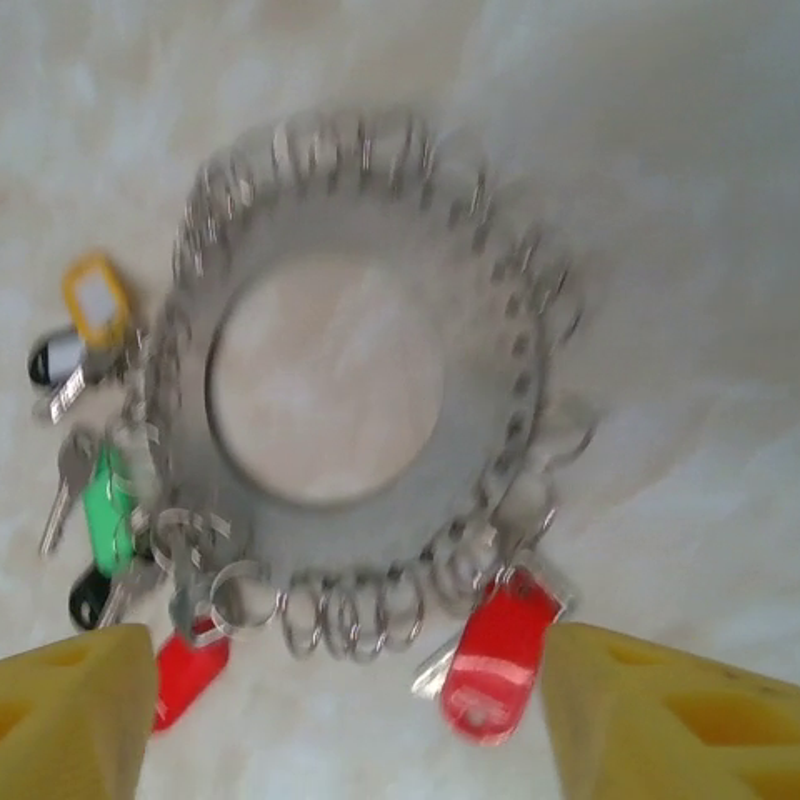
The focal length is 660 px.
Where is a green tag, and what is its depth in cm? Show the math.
Pixel: (105, 499)
Edge pixels: (99, 455), (122, 568)
Apparent size = √((122 − 99)² + (568 − 455)²) = 115 px
Physical size ≈ 4.3 cm
Distance from the camera = focal length × physical size ÷ apparent size = 660 × 4.3 ÷ 115 = 24.7 cm
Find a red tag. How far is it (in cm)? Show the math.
Pixel: (495, 665)
Edge pixels: (468, 737), (529, 577)
Apparent size = √((529 − 468)² + (737 − 577)²) = 171 px
Physical size ≈ 4.8 cm
Distance from the camera = focal length × physical size ÷ apparent size = 660 × 4.8 ÷ 171 = 18.5 cm
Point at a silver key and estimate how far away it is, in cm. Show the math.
Pixel: (75, 459)
Edge pixels: (54, 551), (84, 428)
Apparent size = √((84 − 54)² + (551 − 428)²) = 127 px
Physical size ≈ 5.0 cm
Distance from the camera = focal length × physical size ÷ apparent size = 660 × 5.0 ÷ 127 = 26.0 cm
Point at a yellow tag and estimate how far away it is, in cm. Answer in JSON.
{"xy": [95, 295], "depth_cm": 25.4}
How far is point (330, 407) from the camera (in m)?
0.21
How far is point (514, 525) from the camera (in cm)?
18.5
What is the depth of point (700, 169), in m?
0.17
